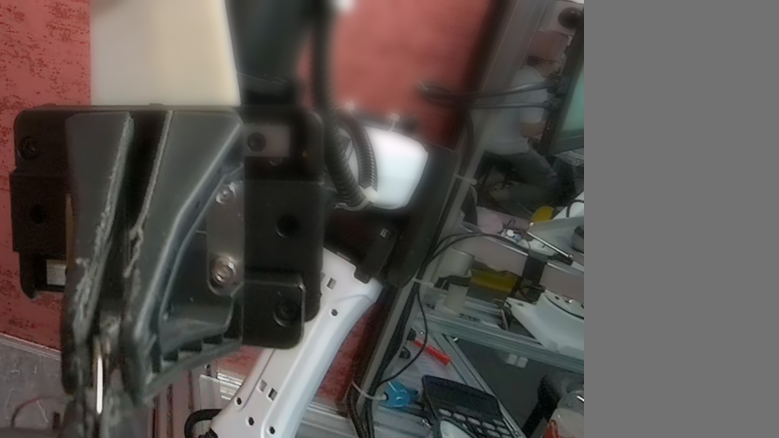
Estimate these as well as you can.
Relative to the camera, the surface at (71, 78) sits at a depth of 692 mm.
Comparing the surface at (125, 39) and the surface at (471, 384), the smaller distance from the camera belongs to the surface at (125, 39).
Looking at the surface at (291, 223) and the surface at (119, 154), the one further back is the surface at (291, 223).
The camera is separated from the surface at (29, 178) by 164 mm.
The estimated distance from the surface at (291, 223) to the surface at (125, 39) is 75 mm.
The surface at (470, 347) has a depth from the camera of 1385 mm.
